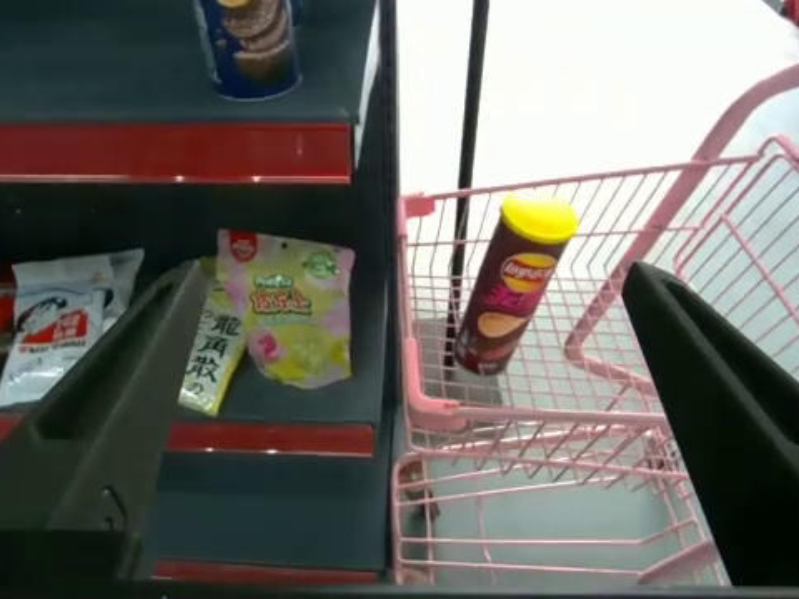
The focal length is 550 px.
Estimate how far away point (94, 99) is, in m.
0.407
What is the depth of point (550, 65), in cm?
252.6
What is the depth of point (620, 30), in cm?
275.5
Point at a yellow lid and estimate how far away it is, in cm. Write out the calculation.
Location: (540, 217)
Endpoints: (502, 210), (577, 227)
Size in the image = sqrt((577 - 502)**2 + (227 - 210)**2) = 77 px
Physical size ~ 6.7 cm
Depth = focal length * physical size / size in the image = 550 * 6.7 / 77 = 47.9 cm
